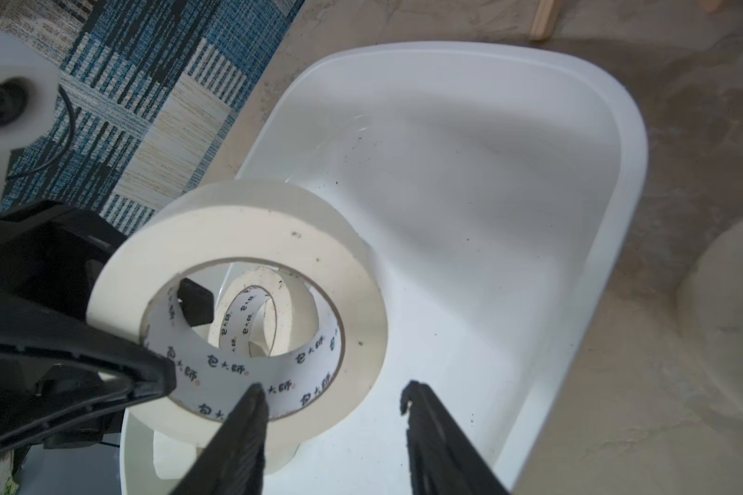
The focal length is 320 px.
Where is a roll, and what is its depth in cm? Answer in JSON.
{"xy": [272, 224], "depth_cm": 10.3}
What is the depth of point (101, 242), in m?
0.152
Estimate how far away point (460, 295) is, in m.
0.263
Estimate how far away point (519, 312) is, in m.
0.235
